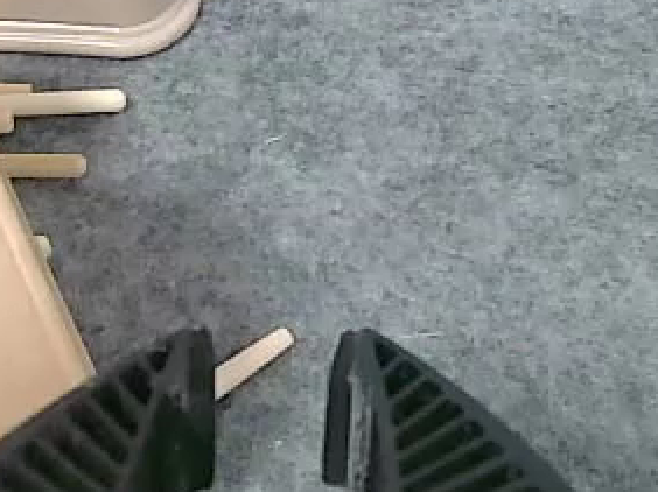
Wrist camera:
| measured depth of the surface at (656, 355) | 21.8 centimeters |
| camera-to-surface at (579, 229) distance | 23.6 centimeters |
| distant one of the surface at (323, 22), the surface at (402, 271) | the surface at (323, 22) |
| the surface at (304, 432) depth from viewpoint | 21.0 centimeters |
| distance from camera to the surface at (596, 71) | 26.2 centimeters |
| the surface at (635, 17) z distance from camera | 27.2 centimeters |
